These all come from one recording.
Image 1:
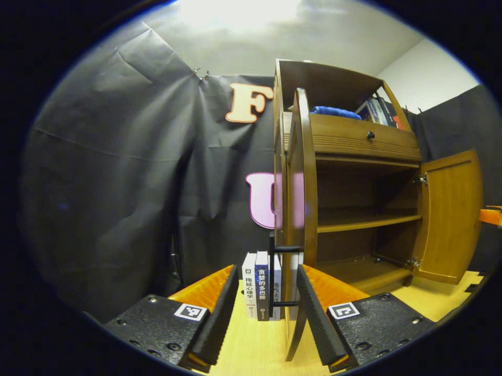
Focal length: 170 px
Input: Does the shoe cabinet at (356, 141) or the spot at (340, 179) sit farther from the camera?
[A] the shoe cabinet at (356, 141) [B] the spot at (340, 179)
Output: [B]
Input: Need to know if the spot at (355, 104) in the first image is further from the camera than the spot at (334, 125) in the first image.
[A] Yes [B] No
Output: [A]
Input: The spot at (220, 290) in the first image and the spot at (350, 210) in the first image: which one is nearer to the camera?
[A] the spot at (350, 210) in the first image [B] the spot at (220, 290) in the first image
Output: [B]
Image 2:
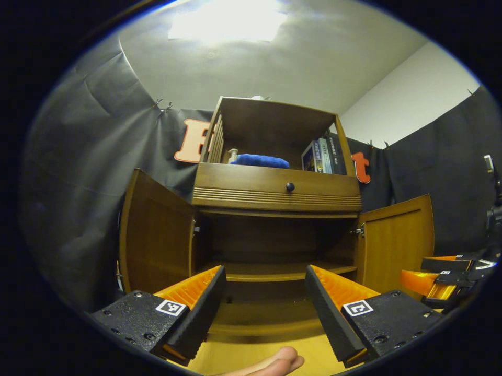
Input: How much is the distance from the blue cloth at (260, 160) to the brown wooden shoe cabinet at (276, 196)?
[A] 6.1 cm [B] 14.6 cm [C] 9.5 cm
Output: [B]
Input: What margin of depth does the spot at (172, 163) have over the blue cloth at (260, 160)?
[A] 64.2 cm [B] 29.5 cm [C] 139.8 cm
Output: [B]
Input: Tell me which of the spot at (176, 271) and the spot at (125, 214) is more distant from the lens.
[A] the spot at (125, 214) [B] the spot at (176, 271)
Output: [B]
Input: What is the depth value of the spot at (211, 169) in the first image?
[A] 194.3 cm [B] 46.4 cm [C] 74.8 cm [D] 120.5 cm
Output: [C]
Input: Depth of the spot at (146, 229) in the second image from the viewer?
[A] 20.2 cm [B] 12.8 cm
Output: [A]
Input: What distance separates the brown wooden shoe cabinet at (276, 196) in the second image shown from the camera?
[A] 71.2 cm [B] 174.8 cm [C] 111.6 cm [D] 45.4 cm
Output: [D]
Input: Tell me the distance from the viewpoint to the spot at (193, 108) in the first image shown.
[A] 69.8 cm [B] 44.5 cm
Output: [A]
